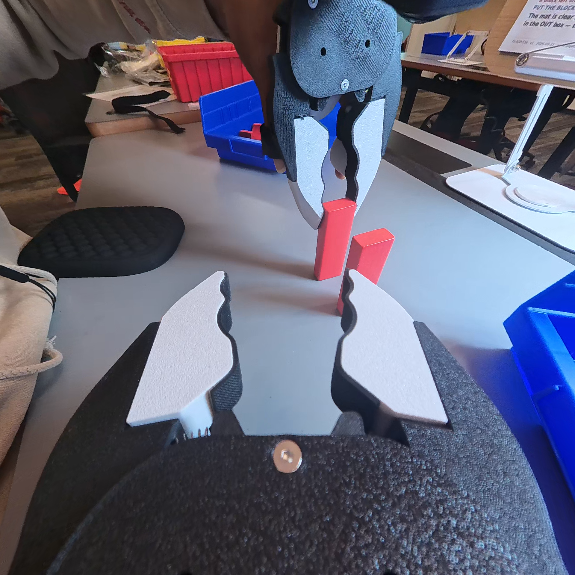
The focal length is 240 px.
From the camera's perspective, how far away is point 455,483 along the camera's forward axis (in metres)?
0.049

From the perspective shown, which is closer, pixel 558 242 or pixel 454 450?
pixel 454 450

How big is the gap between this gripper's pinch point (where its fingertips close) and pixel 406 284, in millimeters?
185

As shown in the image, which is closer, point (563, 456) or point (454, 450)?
point (454, 450)

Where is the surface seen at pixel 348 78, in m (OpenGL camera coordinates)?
(0.039, 0.132, -0.153)

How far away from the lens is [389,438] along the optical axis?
65 millimetres

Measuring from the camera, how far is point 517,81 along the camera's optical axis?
1.171 meters

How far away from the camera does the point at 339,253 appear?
0.823 feet

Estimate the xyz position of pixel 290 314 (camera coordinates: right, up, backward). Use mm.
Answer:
(3, -27, -247)

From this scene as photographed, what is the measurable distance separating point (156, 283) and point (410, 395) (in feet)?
0.922

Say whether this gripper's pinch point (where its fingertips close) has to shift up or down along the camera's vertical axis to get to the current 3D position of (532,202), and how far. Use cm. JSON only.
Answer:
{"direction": "up", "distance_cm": 11.8}

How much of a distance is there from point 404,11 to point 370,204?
30.9 centimetres

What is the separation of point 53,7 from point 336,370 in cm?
33.4

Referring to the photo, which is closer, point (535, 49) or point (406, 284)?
point (406, 284)

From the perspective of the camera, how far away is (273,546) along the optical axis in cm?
3.9

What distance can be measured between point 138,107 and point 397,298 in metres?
0.782

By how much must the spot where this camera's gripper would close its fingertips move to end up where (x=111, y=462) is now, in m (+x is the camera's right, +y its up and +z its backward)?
(-0.038, -0.046, 0.092)

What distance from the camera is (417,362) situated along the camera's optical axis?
0.243 ft

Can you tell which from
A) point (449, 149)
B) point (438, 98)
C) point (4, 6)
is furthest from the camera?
point (438, 98)

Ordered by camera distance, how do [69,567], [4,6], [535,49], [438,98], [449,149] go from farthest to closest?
[438,98], [449,149], [535,49], [4,6], [69,567]

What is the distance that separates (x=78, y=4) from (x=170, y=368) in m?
0.295

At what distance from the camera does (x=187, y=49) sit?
2.526 feet

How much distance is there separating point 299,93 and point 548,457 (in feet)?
0.969

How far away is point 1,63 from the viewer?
0.212 m

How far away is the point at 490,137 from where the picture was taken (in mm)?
1380

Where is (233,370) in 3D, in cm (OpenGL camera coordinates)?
(-1.6, -2.5, -7.2)

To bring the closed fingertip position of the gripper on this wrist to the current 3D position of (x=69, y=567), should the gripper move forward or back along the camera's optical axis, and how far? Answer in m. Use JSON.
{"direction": "back", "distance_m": 0.107}
